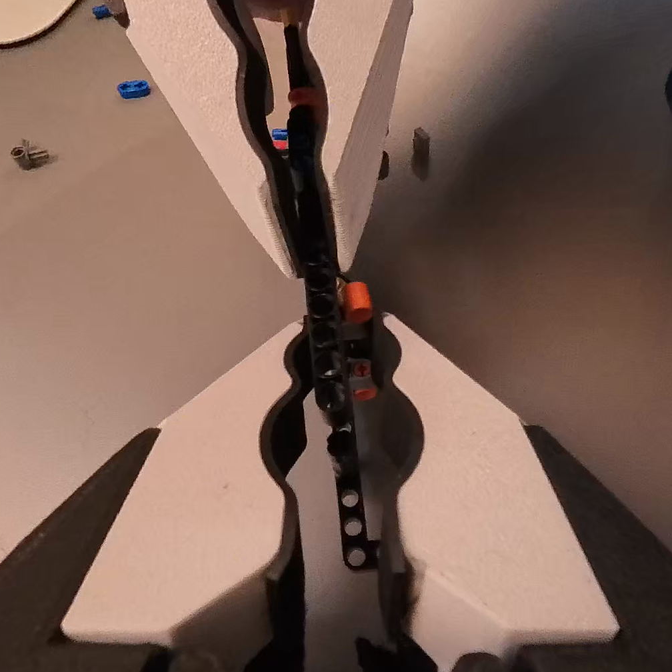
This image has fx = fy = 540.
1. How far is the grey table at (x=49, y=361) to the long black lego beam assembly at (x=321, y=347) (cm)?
13.9
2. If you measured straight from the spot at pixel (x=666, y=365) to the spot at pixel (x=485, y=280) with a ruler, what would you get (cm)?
7.0
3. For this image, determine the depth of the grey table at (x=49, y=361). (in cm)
20.9
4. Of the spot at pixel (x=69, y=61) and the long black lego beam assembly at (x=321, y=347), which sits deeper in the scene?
spot at pixel (x=69, y=61)
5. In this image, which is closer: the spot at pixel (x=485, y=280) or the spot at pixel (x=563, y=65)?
spot at pixel (x=485, y=280)
